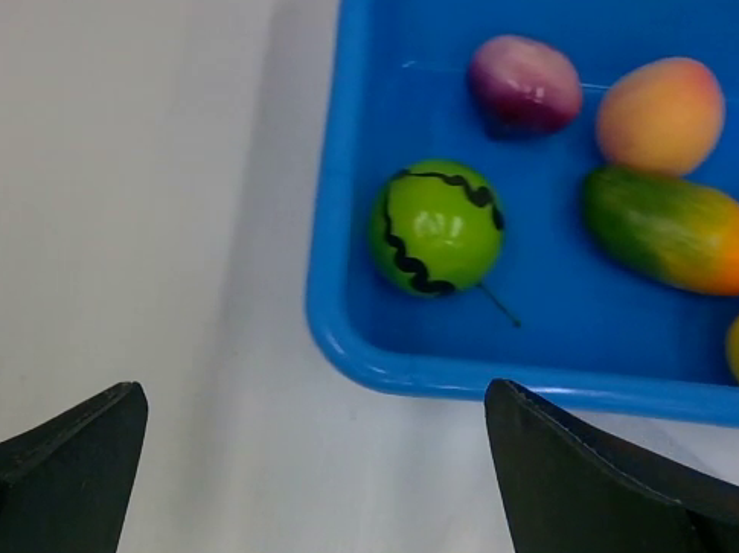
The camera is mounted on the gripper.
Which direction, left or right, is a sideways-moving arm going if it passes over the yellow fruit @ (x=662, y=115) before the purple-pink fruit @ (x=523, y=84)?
left
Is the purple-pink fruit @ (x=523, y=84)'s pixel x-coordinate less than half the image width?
no
